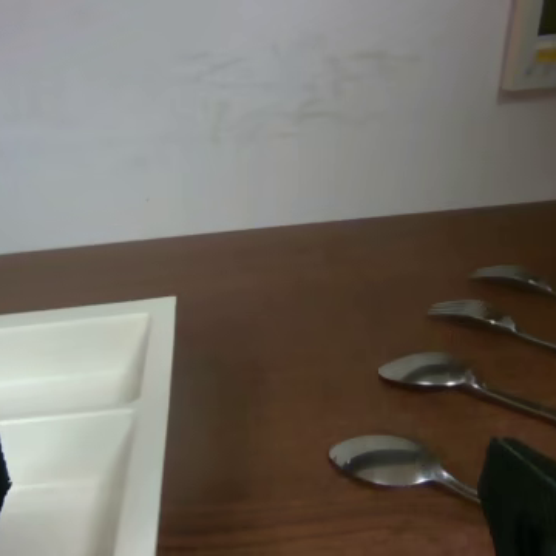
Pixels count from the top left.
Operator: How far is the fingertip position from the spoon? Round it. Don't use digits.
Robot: twenty-five centimetres
